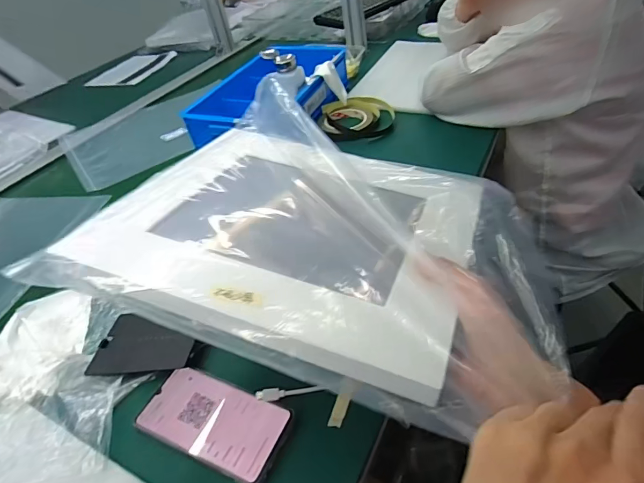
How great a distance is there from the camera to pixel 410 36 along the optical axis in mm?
1158

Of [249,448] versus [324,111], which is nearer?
[249,448]

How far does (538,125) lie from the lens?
73.1cm

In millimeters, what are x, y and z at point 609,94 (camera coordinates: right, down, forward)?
(476, -243, 644)

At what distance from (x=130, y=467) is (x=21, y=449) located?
0.389 feet

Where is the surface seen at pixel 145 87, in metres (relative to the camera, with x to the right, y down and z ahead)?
(-0.530, -0.468, 1.292)

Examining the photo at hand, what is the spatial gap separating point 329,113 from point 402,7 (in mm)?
661

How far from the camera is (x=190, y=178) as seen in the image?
41.3 cm

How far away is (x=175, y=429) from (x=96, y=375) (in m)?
0.123

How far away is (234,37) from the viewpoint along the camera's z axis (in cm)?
134.7

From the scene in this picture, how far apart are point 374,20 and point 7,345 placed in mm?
1125

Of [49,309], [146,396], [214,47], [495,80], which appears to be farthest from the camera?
[214,47]

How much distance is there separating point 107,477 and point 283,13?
55.32 inches

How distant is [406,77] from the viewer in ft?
3.105

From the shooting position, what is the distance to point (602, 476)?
0.168 metres

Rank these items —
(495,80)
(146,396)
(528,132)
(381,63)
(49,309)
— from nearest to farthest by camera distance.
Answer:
(146,396) < (49,309) < (495,80) < (528,132) < (381,63)

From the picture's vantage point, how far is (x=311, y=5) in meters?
1.423

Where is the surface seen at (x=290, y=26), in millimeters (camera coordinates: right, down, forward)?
(-103, -715, 1365)

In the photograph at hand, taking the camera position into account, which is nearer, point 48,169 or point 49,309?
point 49,309

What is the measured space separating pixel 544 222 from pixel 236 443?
712 millimetres

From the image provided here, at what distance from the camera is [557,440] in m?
0.182

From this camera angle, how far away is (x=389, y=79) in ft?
3.120

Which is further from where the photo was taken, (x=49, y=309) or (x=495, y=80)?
(x=495, y=80)
